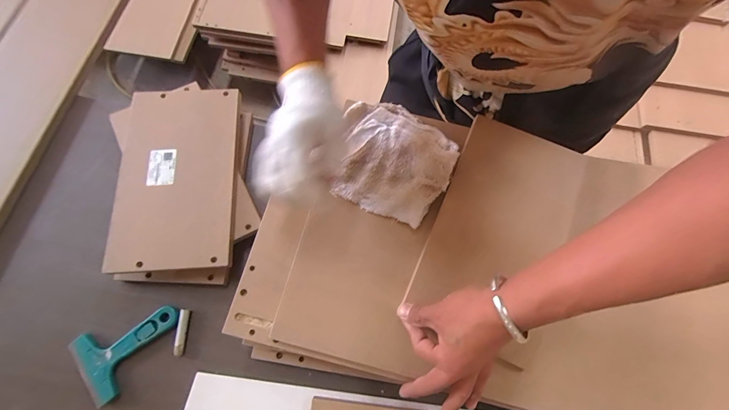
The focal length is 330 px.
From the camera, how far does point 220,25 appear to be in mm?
1121

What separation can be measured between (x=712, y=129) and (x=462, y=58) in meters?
1.209

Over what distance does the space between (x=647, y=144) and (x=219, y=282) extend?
1.254 meters

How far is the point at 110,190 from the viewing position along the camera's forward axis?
1.817 feet

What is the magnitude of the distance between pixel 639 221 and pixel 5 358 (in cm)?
76.8

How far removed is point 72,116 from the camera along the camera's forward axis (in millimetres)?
569

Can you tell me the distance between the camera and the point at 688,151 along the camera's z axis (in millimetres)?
981

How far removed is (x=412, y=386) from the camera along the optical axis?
1.239 feet

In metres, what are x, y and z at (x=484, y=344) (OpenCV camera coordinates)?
(0.114, 0.133, 0.310)

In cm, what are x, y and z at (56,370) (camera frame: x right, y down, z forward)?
(-42.6, 22.9, 45.1)

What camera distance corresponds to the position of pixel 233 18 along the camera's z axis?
3.770ft

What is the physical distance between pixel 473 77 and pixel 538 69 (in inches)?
2.95

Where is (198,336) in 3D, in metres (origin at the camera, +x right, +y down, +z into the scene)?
(-0.243, 0.192, 0.478)

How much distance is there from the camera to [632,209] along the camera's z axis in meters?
0.256

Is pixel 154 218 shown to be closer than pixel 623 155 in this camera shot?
Yes

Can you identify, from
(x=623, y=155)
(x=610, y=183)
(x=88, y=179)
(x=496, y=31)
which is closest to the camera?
(x=496, y=31)

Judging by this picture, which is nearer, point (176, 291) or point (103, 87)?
point (176, 291)

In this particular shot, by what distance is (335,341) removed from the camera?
397 mm

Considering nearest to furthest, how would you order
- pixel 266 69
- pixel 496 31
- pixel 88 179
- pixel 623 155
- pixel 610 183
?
pixel 496 31, pixel 610 183, pixel 88 179, pixel 623 155, pixel 266 69

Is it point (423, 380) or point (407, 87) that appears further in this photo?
point (407, 87)

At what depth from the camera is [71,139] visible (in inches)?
22.08

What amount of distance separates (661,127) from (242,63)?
4.685 feet

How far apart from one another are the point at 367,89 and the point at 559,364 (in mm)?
972
